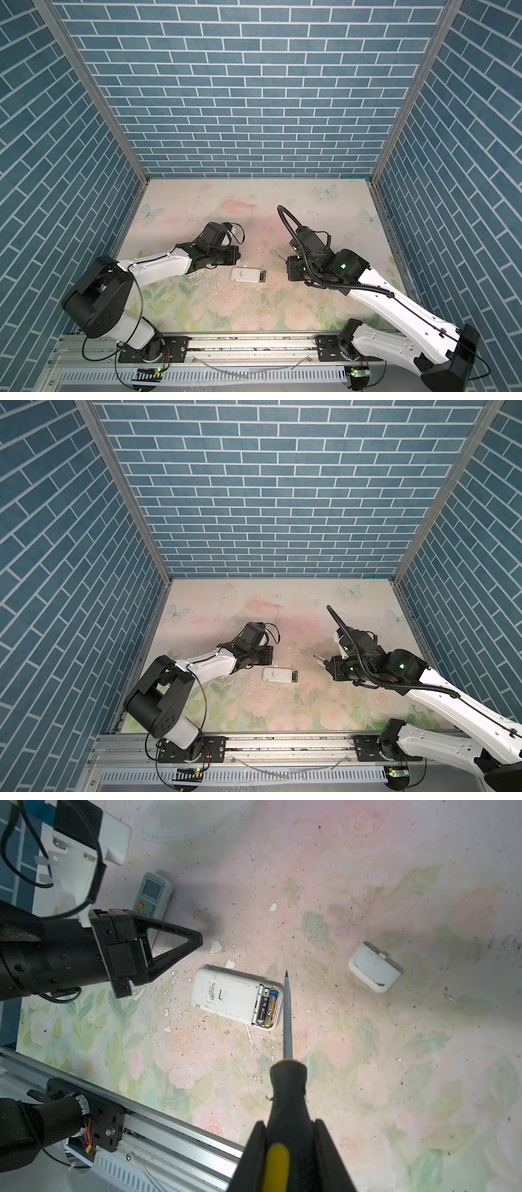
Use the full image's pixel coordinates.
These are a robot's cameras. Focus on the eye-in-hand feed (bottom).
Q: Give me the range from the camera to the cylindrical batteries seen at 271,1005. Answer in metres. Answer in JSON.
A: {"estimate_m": 0.282}
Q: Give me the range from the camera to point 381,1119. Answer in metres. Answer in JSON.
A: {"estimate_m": 0.227}
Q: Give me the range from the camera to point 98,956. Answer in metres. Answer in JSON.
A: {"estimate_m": 0.218}
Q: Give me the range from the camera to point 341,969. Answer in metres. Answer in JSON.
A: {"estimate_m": 0.257}
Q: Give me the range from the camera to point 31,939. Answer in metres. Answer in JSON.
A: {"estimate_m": 0.199}
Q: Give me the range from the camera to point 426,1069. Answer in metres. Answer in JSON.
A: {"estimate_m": 0.212}
